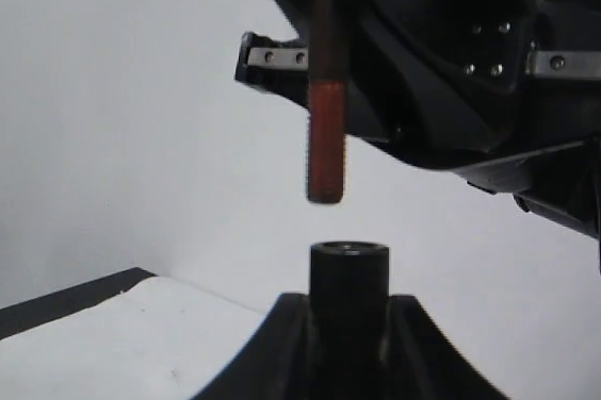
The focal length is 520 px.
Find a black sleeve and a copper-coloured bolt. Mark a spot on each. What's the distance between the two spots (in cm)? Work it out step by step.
Black sleeve: pixel (350, 303), depth ≈ 10.6 cm
Copper-coloured bolt: pixel (325, 113), depth ≈ 11.8 cm
Gap in the image plane ≈ 4.0 cm
Depth gap = 11.8 - 10.6 = 1.2 cm
Total distance = sqrt(gap in the image plane^2 + depth gap^2) = sqrt(4.0^2 + 1.2^2) = 4.2 cm
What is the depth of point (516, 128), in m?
0.16
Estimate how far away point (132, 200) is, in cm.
83.7
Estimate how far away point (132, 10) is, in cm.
76.1
